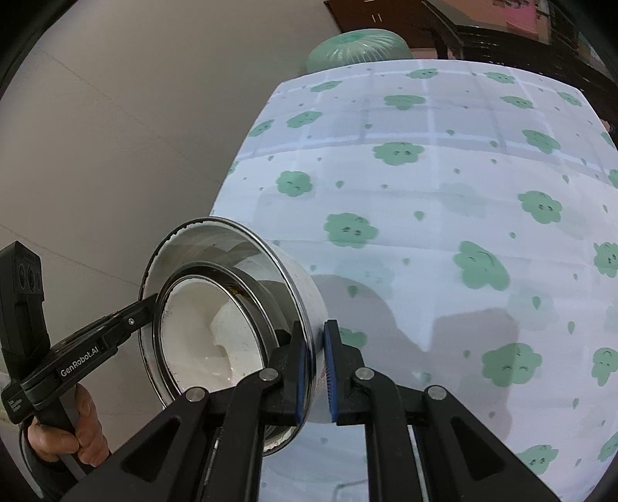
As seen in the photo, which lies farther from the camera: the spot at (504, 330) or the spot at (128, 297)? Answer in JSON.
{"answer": "spot at (128, 297)"}
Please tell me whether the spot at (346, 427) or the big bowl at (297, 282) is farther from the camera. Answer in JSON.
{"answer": "spot at (346, 427)"}
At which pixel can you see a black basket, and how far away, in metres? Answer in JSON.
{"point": null, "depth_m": null}
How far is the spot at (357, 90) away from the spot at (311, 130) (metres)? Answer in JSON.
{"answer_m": 0.13}
